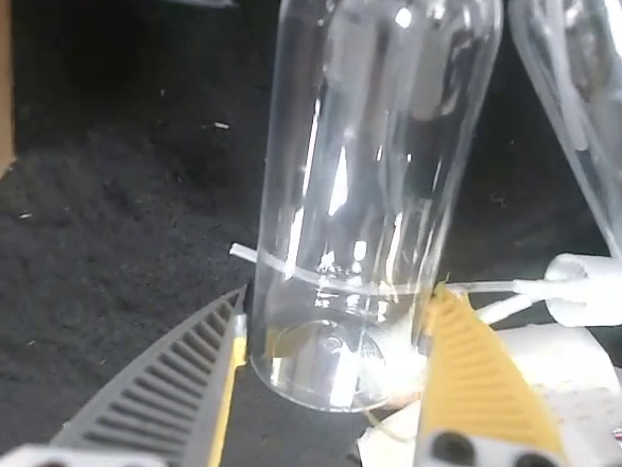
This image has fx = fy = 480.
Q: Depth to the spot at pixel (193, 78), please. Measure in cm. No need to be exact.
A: 13 cm.
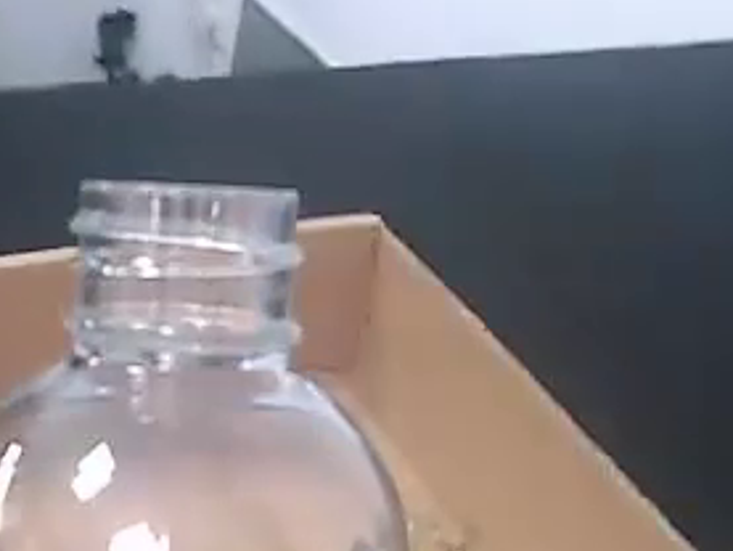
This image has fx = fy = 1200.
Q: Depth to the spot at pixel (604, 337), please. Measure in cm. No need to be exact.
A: 43 cm.
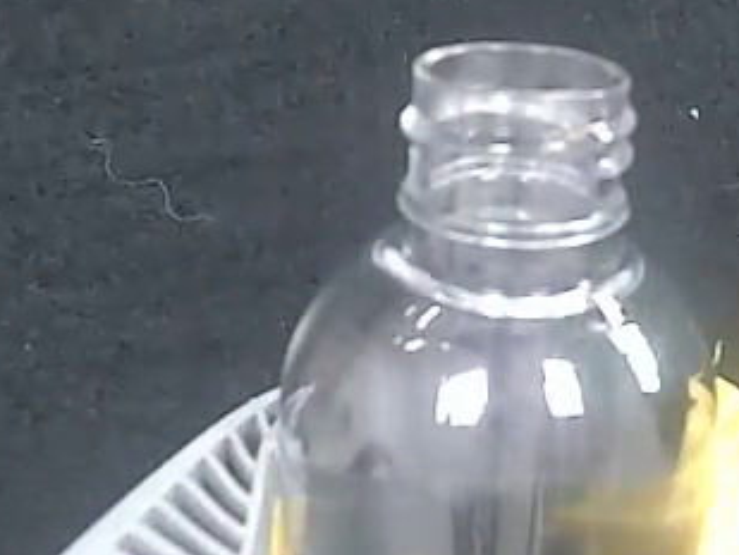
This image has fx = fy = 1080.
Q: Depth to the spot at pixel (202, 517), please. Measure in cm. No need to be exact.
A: 11 cm.
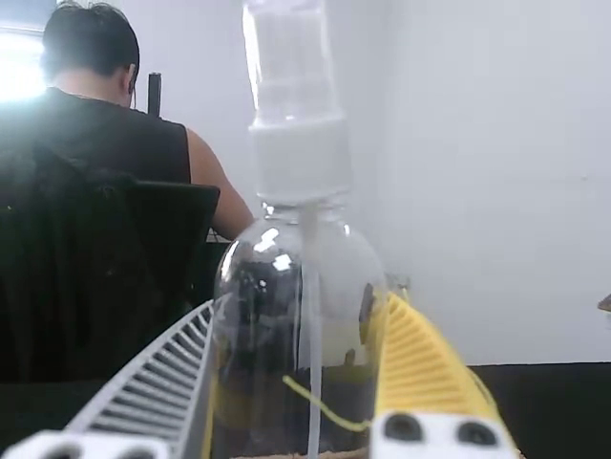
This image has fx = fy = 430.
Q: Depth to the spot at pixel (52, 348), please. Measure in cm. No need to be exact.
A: 55 cm.
